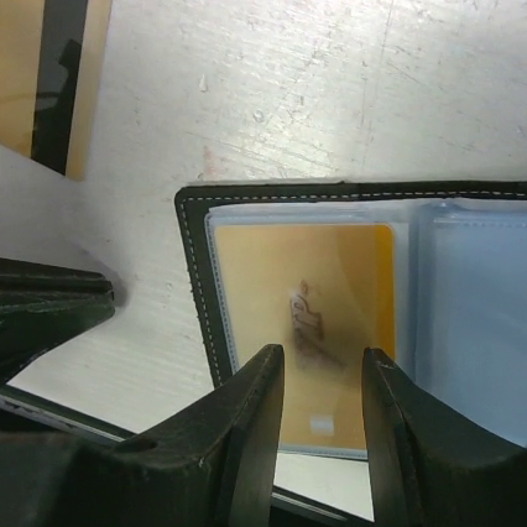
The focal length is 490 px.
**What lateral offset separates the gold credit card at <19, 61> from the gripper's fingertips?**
Left: 9.1 centimetres

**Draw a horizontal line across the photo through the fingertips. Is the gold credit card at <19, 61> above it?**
Yes

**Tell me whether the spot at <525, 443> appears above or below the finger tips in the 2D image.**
Below

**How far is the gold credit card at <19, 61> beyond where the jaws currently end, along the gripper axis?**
About 6.5 centimetres

